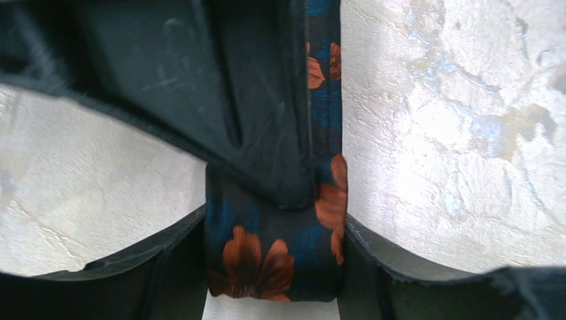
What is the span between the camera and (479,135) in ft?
0.52

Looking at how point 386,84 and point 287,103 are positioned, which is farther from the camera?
point 386,84

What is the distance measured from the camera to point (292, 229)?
10.5 cm

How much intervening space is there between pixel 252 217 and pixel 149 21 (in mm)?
69

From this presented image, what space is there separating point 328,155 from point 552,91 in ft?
0.49

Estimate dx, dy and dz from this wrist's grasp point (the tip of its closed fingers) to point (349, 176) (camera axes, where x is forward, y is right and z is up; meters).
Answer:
(0.010, 0.042, 0.016)

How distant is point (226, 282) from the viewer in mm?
107

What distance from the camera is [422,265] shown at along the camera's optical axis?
0.07 m

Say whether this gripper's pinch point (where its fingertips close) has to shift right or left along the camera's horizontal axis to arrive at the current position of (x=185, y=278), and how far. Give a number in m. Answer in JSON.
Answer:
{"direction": "left", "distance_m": 0.028}

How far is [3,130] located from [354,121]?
0.20 meters

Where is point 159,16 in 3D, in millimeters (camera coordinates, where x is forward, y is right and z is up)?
(65, -29, 33)

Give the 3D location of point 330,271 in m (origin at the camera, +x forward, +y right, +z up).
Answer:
(0.105, 0.016, -0.040)

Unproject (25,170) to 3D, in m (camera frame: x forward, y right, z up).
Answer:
(0.162, -0.148, -0.005)

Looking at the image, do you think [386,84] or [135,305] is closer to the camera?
[135,305]

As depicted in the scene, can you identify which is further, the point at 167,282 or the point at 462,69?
the point at 462,69

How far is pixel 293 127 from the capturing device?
8.2 centimetres

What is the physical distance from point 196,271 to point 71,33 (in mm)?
86

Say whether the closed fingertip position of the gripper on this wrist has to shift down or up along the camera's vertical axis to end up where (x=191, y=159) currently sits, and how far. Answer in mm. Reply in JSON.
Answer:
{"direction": "up", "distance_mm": 25}

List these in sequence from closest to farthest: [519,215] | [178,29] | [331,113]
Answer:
1. [178,29]
2. [331,113]
3. [519,215]

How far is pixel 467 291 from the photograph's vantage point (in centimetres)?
4.1

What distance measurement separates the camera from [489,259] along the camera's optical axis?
0.15 m

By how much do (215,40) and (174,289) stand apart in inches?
2.92

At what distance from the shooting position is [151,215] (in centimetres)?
15.7

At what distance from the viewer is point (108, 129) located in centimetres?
16.4

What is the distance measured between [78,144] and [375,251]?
16.9cm

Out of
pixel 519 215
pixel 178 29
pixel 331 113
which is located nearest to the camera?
pixel 178 29

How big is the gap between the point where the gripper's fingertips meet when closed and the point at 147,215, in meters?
0.07
